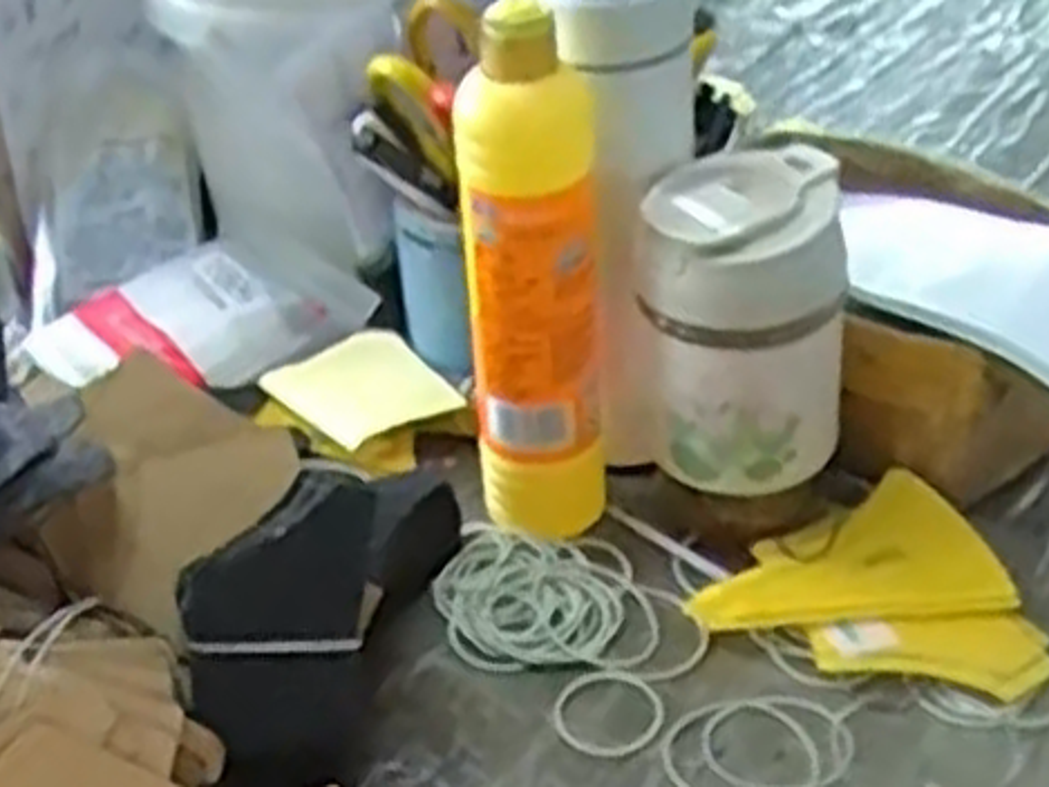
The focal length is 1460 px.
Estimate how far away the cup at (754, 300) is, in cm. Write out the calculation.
Edges: (734, 151), (767, 495)
True span: about 14.3 cm
Span in the image = sqrt((767 - 734)^2 + (495 - 151)^2) = 346 px
Depth = focal length * true span / span in the image = 1460 * 14.3 / 346 = 60.3 cm
